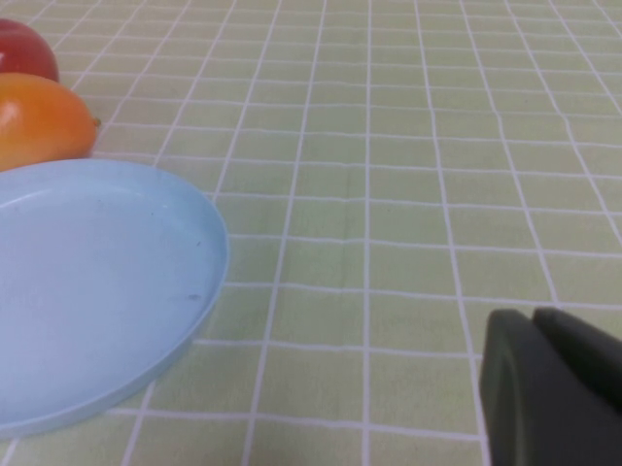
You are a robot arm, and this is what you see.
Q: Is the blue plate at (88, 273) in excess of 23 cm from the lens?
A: Yes.
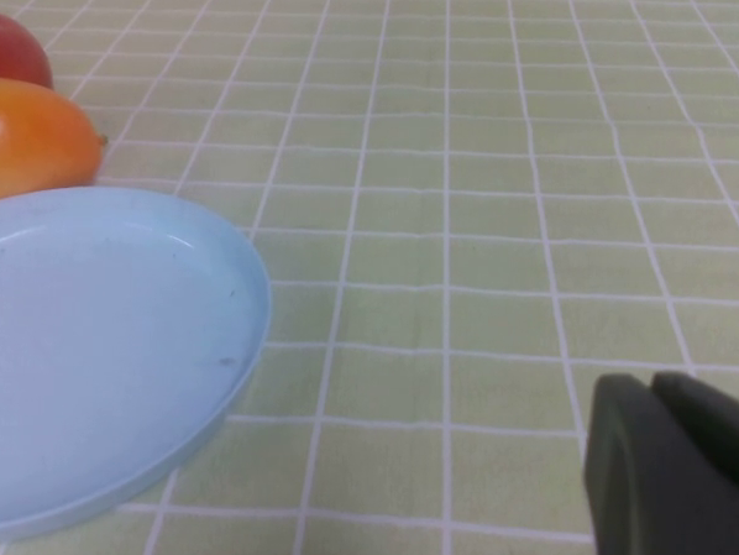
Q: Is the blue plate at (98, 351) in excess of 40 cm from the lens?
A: No.
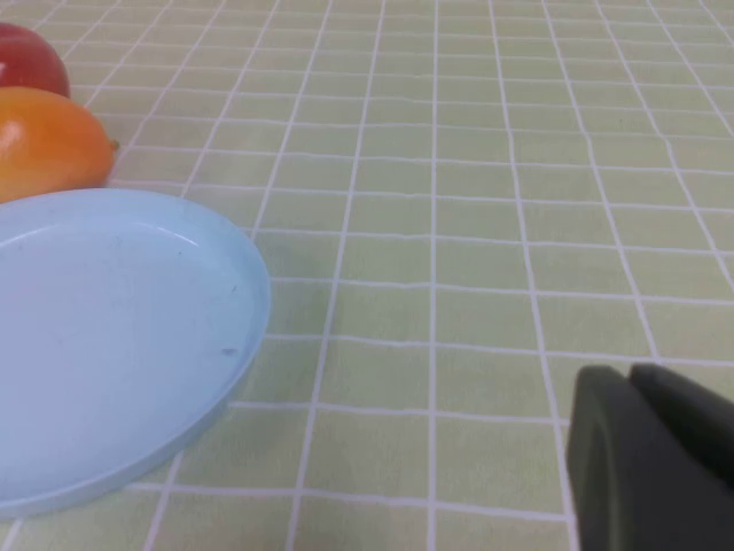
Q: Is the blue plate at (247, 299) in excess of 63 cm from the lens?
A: No.
